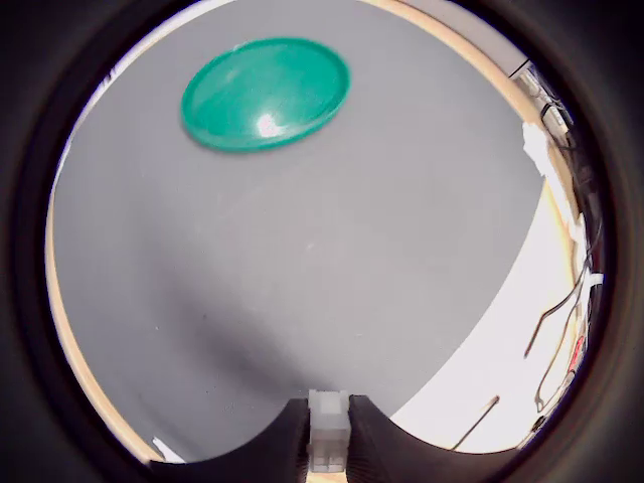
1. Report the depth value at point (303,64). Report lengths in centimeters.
11.5 centimetres.
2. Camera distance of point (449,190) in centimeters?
About 11.9 centimetres from the camera.
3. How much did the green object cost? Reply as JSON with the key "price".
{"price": "can't tell from the photo"}
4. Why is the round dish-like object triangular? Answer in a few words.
It isn't triangular; it's rounded.
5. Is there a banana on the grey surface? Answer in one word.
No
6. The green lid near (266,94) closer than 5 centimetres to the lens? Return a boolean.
false
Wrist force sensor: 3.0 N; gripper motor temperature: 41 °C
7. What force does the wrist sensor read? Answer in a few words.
3.0 N
